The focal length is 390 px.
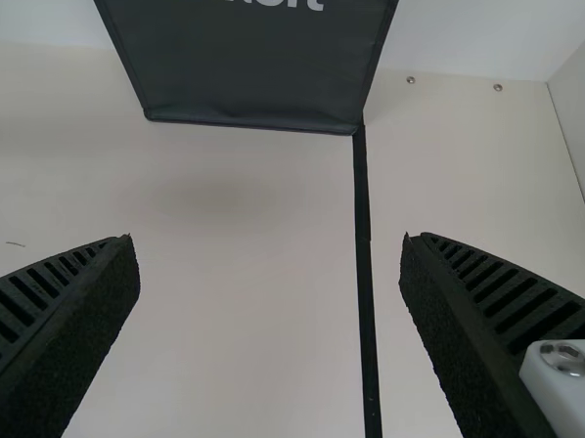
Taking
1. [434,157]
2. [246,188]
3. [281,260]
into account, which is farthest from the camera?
[434,157]

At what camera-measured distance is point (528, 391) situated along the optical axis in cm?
6.0

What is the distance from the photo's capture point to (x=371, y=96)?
56.9 centimetres

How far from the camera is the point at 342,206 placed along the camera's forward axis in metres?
0.486

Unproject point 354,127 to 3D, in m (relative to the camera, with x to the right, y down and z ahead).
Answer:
(0.085, -0.125, 0.526)

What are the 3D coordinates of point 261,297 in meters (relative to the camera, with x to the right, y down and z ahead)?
(-0.034, 0.088, 0.430)

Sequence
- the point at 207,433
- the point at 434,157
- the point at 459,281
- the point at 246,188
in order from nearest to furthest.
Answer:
the point at 459,281 < the point at 207,433 < the point at 246,188 < the point at 434,157

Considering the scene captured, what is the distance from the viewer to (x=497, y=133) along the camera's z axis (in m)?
0.551

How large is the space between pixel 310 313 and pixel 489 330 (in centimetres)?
36.3

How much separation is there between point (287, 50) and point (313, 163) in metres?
0.147

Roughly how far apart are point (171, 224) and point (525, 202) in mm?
457

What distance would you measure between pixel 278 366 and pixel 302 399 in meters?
0.041

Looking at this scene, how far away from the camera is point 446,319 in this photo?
0.271 feet

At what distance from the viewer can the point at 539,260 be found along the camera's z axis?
468 millimetres

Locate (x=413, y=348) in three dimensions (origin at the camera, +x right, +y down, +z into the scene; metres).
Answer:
(0.131, 0.141, 0.414)

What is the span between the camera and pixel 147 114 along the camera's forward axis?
522 mm

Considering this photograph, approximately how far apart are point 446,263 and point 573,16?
1.959 ft

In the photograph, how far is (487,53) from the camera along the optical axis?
560mm

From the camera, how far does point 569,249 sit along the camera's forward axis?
0.477m

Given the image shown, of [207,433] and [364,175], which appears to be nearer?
[207,433]

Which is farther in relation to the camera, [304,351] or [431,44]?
[431,44]

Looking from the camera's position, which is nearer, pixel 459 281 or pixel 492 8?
pixel 459 281

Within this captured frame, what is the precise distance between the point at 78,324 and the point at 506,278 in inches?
3.70
